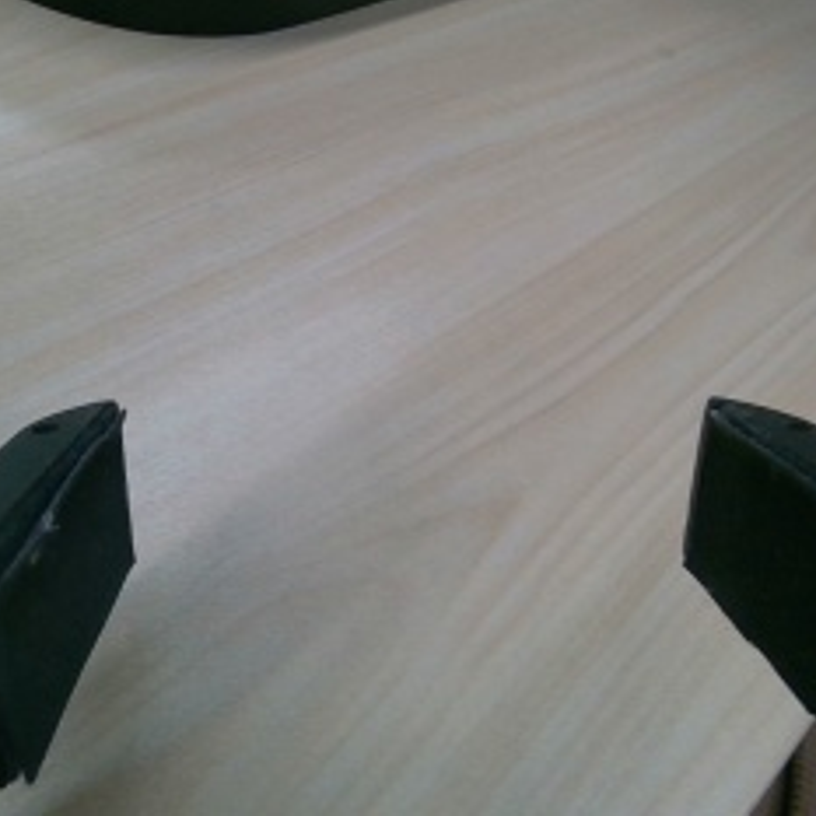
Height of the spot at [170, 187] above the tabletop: 0mm
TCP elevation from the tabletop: 36mm
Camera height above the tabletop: 134mm
